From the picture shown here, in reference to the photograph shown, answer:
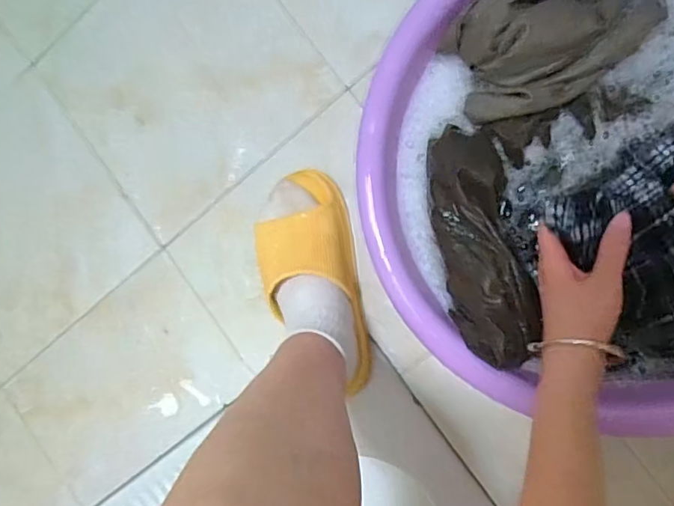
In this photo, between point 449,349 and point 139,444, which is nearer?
point 449,349

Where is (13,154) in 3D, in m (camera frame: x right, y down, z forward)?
(-0.416, -0.127, 0.759)

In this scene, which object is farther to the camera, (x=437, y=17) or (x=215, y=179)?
(x=215, y=179)

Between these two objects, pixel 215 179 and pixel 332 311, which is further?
pixel 215 179

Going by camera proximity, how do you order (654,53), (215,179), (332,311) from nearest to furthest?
(654,53), (332,311), (215,179)

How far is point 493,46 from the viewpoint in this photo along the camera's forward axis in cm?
45.6

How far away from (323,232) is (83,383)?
1.279ft

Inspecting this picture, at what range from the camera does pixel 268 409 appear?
357 millimetres

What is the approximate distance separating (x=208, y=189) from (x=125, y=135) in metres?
0.131

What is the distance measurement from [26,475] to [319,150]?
23.25 inches

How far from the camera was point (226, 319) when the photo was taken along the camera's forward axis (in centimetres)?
69.3

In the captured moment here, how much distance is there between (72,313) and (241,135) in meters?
0.314

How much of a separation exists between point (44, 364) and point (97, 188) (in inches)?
9.52

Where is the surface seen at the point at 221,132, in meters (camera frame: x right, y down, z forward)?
(-0.138, -0.145, 0.688)

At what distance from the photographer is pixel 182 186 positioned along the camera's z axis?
2.277ft

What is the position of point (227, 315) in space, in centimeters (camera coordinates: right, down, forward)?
(-13.1, 7.6, 69.3)

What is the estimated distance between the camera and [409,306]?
478 millimetres

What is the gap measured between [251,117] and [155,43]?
0.155 meters

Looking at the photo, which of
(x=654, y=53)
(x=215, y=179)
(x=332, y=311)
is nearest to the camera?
(x=654, y=53)

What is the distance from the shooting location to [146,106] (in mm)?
712

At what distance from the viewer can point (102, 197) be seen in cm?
72.5

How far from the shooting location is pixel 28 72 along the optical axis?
0.740 m

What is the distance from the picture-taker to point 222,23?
0.683m
